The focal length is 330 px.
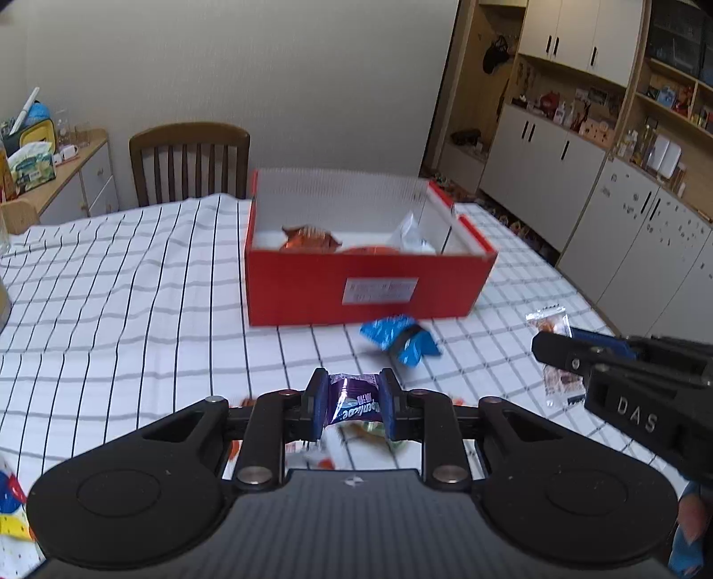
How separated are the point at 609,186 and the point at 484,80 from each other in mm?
1701

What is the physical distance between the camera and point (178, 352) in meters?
0.31

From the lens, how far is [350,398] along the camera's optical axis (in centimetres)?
13.0

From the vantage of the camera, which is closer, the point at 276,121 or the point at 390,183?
the point at 390,183

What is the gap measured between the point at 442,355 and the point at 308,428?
297mm

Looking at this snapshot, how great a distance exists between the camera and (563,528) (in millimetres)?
38

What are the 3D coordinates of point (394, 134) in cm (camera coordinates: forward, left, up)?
(122.3, -16.9, 65.4)

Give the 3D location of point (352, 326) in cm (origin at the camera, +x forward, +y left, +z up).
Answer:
(37.7, 0.0, -3.4)

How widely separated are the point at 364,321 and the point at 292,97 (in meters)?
0.97

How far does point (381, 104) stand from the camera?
1.12 m

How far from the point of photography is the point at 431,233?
0.50 meters

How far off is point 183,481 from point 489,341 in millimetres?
400

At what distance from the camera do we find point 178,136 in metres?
0.90

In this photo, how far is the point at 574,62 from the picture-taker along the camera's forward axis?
4.514 ft

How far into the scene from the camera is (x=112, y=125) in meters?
0.80

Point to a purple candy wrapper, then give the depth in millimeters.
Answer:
[353,400], 130 millimeters

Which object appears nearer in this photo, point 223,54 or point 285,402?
point 285,402

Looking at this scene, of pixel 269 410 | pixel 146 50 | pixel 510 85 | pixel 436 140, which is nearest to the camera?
pixel 269 410
